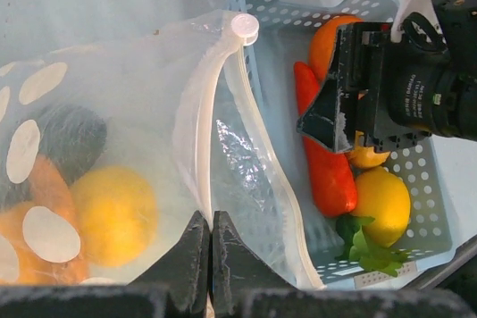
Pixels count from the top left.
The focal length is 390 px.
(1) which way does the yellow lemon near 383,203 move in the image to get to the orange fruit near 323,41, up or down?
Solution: up
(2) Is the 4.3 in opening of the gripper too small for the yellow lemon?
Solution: nope
